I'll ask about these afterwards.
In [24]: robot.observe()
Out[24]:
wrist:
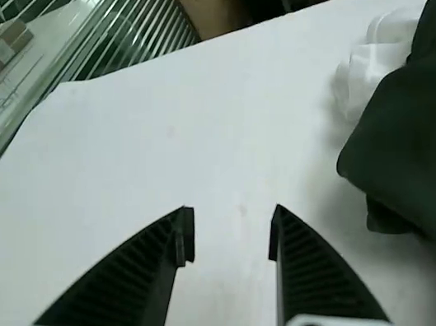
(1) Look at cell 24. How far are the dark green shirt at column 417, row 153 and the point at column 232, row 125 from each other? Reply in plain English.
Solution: Measured in 3D, the distance from the dark green shirt at column 417, row 153 to the point at column 232, row 125 is 0.199 metres.
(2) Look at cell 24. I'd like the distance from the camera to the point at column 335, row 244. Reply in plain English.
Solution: Measured from the camera, the point at column 335, row 244 is 0.234 metres away.
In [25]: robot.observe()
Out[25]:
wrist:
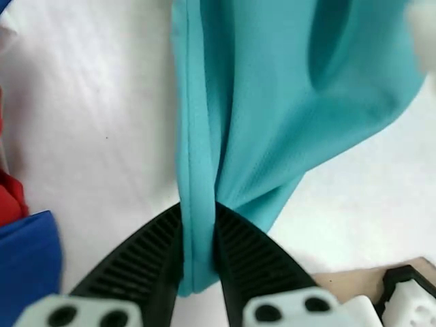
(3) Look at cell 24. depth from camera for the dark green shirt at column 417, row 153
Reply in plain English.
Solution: The distance between the lens and the dark green shirt at column 417, row 153 is 0.176 metres.
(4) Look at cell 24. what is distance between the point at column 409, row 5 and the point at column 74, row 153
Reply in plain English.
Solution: distance from the point at column 409, row 5 to the point at column 74, row 153 is roughly 0.382 metres
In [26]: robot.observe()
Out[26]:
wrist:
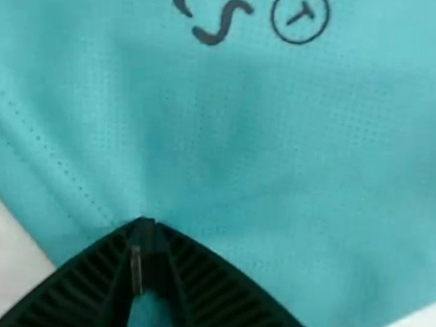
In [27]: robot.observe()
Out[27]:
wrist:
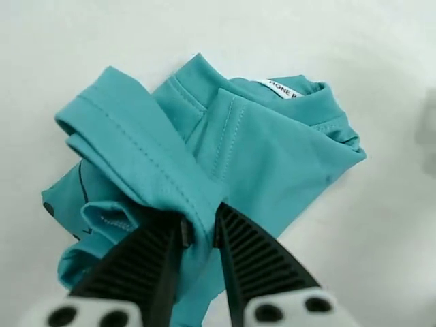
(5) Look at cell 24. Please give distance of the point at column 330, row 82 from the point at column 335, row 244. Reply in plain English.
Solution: Measured in 3D, the distance from the point at column 330, row 82 to the point at column 335, row 244 is 0.163 metres.
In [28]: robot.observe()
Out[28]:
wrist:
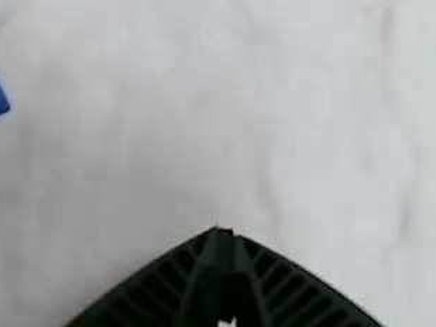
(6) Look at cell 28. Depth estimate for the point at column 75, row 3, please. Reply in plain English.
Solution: The point at column 75, row 3 has a depth from the camera of 0.148 metres.
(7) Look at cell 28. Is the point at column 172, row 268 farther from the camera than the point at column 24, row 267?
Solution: no
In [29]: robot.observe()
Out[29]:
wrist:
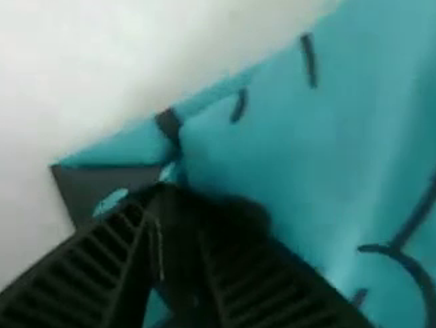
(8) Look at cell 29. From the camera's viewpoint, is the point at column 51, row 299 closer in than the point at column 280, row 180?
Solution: yes
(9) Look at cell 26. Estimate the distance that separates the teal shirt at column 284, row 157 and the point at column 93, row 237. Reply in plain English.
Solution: As the crow flies, the teal shirt at column 284, row 157 to the point at column 93, row 237 is 0.054 metres.
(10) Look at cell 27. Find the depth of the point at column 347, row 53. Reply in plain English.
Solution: Looking through the camera, the point at column 347, row 53 is about 0.198 metres away.
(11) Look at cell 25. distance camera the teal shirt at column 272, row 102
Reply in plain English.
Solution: The estimated depth of the teal shirt at column 272, row 102 from the camera is 0.142 metres.
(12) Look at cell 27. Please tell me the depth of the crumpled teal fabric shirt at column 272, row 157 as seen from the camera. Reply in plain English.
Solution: The crumpled teal fabric shirt at column 272, row 157 lies at roughly 0.173 metres from the camera.
